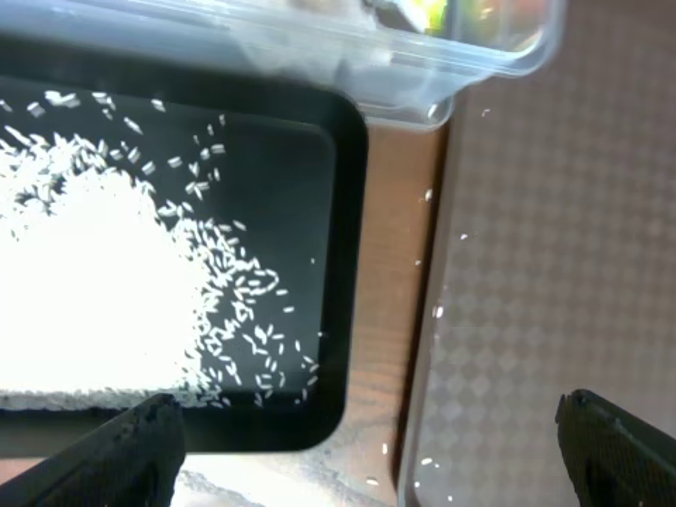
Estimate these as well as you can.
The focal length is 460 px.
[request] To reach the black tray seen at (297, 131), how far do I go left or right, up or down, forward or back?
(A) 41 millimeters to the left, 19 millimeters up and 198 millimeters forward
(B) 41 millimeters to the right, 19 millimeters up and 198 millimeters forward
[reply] (A) 41 millimeters to the left, 19 millimeters up and 198 millimeters forward
